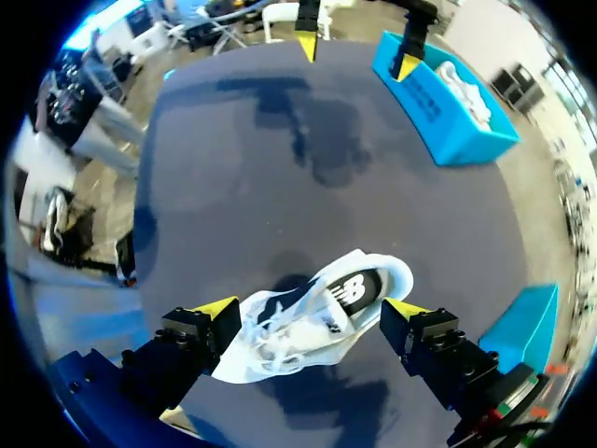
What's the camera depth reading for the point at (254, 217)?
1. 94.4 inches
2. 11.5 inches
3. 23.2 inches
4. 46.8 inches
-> 2. 11.5 inches
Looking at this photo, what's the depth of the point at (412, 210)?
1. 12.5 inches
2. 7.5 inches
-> 1. 12.5 inches
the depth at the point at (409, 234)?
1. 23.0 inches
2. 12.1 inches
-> 2. 12.1 inches
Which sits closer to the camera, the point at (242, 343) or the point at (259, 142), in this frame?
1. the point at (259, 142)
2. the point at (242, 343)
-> 2. the point at (242, 343)
